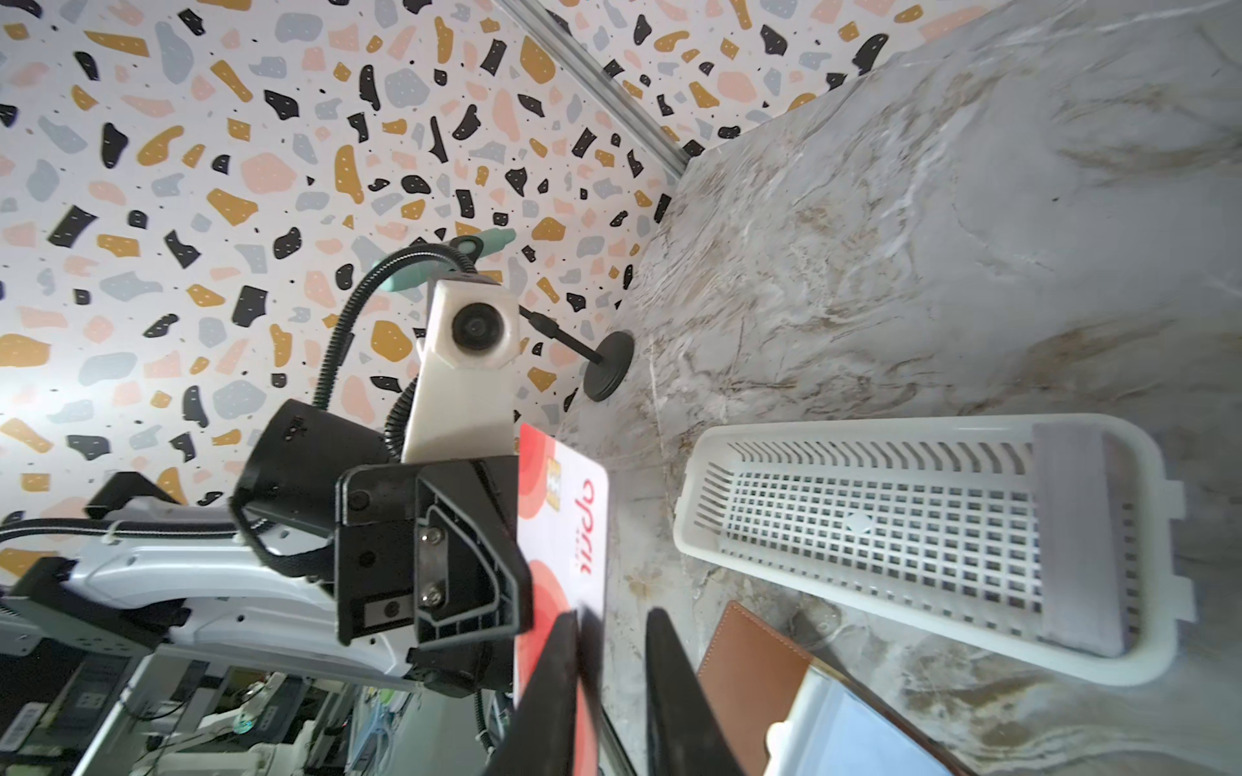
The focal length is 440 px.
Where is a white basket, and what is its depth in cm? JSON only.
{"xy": [882, 515], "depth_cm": 28.7}
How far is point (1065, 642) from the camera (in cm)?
17.1
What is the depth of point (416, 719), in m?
0.706
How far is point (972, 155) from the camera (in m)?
0.351
